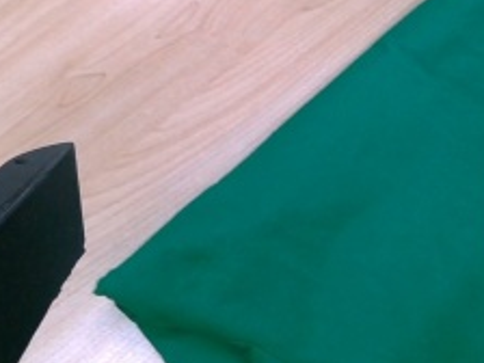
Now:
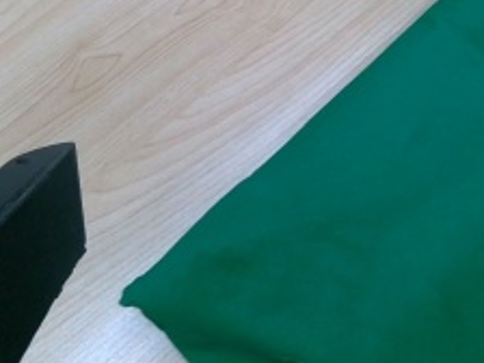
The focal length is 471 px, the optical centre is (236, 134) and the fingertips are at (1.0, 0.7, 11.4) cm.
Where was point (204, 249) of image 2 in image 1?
[171, 246]
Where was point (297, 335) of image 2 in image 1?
[253, 324]
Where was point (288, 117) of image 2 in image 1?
[254, 131]
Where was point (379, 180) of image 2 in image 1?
[333, 186]
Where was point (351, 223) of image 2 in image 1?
[306, 224]
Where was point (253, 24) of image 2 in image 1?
[226, 48]
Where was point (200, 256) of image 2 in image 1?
[167, 252]
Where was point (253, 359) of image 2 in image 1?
[214, 346]
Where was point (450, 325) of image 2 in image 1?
[393, 317]
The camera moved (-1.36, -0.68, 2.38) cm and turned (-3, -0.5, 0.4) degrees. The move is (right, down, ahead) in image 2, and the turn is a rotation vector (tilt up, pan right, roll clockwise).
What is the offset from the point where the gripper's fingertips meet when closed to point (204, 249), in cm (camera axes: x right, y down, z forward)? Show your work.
Same point in image 1: (171, 246)
Lens distortion: small
Corrected for the turn = (171, 246) rotated by (3, 0.5, -0.4) degrees = (177, 221)
Disparity in y = 221 - 249 = -28 px
Pixels from centre = 221 - 134 = 87 px
Depth = (focal length · move down - pixels from centre · move ahead) / disparity = (471 · (-0.68) - 87 · 2.38) / (-28) = (-320.28 - 207.06) / (-28) = -527.34 / (-28) = 18.8 cm
Right of the camera = (x - centre x) · depth / focal length = (204 - 236) · 18.8 / 471 = -1.3 cm
Down from the camera = (y - centre y) · depth / focal length = (249 - 134) · 18.8 / 471 = 4.6 cm
From the fingertips = (right, down, depth) - fingertips = (-1.3, 4.6, 18.8) - (1.0, 0.7, 11.4) = (-2.3, 3.9, 7.4) cm
Between the fingers? no
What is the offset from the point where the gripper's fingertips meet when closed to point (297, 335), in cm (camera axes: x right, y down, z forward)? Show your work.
Same point in image 1: (253, 324)
Lens distortion: small
Corrected for the turn = (253, 324) rotated by (3, 0.5, -0.4) degrees = (258, 296)
Disparity in x = 258 - 297 = -39 px
Pixels from centre = 258 - 236 = 22 px
Depth = (focal length · move right - pixels from centre · move ahead) / disparity = (471 · (-1.36) - 22 · 2.38) / (-39) = (-640.56 - 52.36) / (-39) = -692.92 / (-39) = 17.8 cm
Right of the camera = (x - centre x) · depth / focal length = (297 - 236) · 17.8 / 471 = 2.3 cm
Down from the camera = (y - centre y) · depth / focal length = (335 - 134) · 17.8 / 471 = 7.6 cm
From the fingertips = (right, down, depth) - fingertips = (2.3, 7.6, 17.8) - (1.0, 0.7, 11.4) = (1.3, 6.9, 6.4) cm
Between the fingers? no
